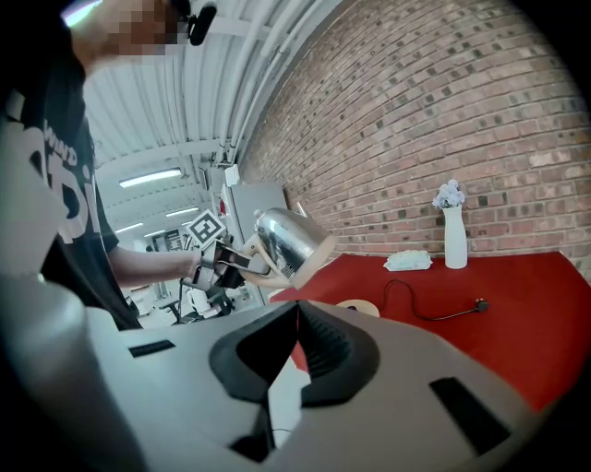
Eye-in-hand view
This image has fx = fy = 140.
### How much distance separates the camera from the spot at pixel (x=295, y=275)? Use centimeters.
27.0

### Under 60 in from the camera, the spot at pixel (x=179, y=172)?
no

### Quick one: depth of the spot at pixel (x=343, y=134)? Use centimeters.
73.1

